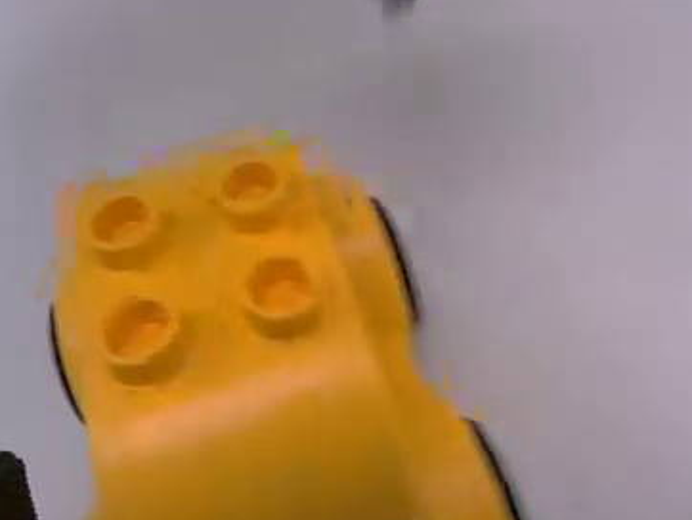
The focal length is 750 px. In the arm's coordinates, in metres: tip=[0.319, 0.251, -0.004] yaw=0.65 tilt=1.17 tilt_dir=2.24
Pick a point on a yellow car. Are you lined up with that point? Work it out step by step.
Yellow car: at (278, 400)
Spot straight below the gripper: (390, 490)
Gap right in the picture ~ -0.011 m
Gap up in the picture ~ 0.002 m
Picture right, in the arm's axes = (cos(yaw), sin(yaw)) = (cos(0.65), sin(0.65)) = (0.796, 0.605)
Picture up, in the arm's axes = (-sin(yaw), cos(yaw)) = (-0.605, 0.796)
Move = gap right * picture right + gap up * picture up = -0.011 * (0.796, 0.605) + 0.002 * (-0.605, 0.796) = (-0.010, -0.005) m
New position = tip + move = (0.319, 0.251) + (-0.010, -0.005) = (0.309, 0.246) m
Distance to move = sqrt((-0.010)**2 + (-0.005)**2) = 0.011 m
Lined up (within 0.02 m)? 0.011 < 0.02, so yes
